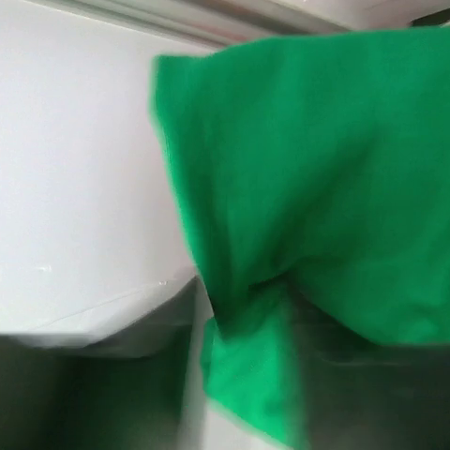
### tool tip to the green shirt seen at (370, 187), distance please
[a] 12 cm [b] 3 cm [c] 6 cm [d] 23 cm
[c] 6 cm

